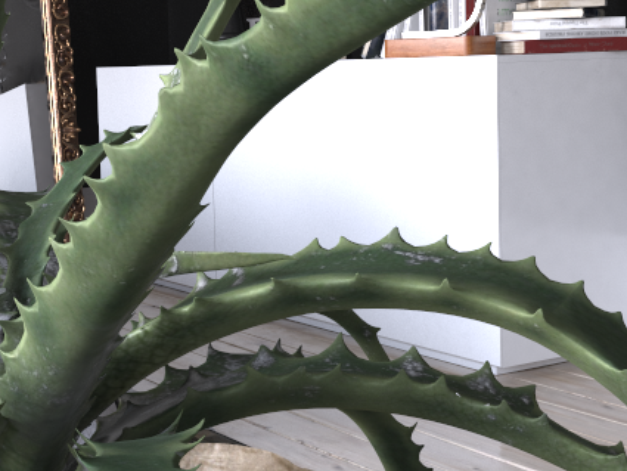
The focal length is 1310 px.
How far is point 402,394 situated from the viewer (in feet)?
1.14

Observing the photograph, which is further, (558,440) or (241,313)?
(558,440)

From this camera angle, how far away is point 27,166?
5.68 m

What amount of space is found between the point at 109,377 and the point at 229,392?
4 cm

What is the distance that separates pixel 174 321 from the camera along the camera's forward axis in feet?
0.99

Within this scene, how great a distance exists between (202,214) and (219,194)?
0.49 feet

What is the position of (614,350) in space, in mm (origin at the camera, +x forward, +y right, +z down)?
(280, 62, 24)

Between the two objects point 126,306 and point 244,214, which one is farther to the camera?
point 244,214

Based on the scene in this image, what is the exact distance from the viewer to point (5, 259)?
430mm

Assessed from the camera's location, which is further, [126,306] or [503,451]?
[503,451]

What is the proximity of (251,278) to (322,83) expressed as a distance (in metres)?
3.86

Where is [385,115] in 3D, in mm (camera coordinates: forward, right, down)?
(3906, 212, -355)

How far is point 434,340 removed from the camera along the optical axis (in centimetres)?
383

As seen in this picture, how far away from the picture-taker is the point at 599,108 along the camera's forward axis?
375 centimetres

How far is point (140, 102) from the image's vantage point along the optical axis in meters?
5.15

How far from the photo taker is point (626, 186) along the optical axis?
12.6 feet

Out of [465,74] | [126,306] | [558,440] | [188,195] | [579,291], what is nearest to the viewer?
[188,195]

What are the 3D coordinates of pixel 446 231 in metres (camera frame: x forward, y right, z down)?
(3.74, 0.37, -0.01)

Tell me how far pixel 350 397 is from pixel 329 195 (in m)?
3.83

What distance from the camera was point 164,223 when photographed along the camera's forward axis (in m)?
0.24

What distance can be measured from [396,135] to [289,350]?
29.2 inches

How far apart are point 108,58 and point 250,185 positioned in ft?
5.90

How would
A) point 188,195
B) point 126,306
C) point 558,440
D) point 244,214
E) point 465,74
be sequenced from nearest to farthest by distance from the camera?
point 188,195
point 126,306
point 558,440
point 465,74
point 244,214
